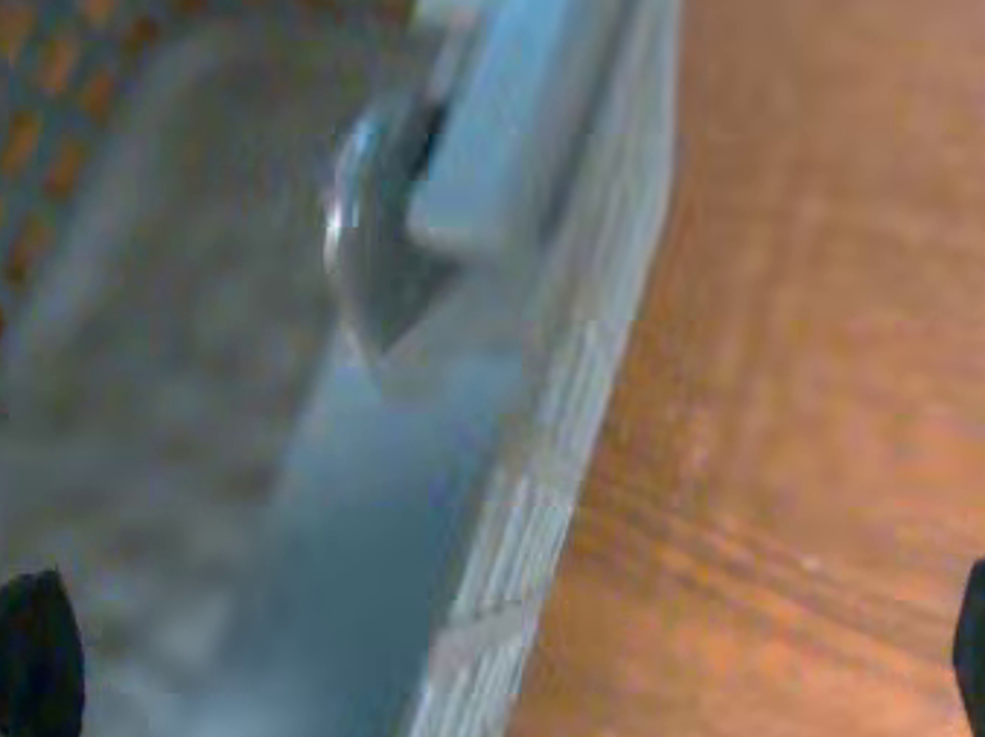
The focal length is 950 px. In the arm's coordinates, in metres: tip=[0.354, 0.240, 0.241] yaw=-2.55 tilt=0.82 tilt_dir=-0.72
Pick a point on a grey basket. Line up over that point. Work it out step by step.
Grey basket: pixel (18, 4)
Spot straight below the gripper: (515, 622)
Gap right in the picture ≈ -0.221 m
Gap up in the picture ≈ 0.202 m
Picture right, in the arm's axes = (cos(yaw), sin(yaw)) = (cos(-2.55), sin(-2.55)) = (-0.830, -0.558)
Picture up, in the arm's axes = (-sin(yaw), cos(yaw)) = (0.558, -0.830)
Move = gap right × picture right + gap up × picture up = -0.221 × (-0.830, -0.558) + 0.202 × (0.558, -0.830) = (0.296, -0.044) m
Target = tip + move = (0.354, 0.240) + (0.296, -0.044) = (0.650, 0.196) m
Distance to move = √(0.296² + (-0.044)²) = 0.299 m
Already lined up (within 0.02 m)? 0.299 ≥ 0.02, so no
